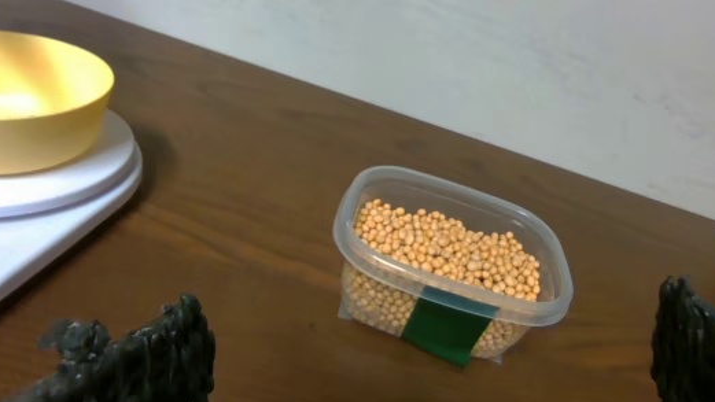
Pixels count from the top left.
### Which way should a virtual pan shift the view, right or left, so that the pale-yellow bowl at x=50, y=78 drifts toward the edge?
right

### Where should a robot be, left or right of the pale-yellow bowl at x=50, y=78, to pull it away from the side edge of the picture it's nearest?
right

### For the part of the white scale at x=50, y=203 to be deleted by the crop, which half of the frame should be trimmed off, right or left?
left

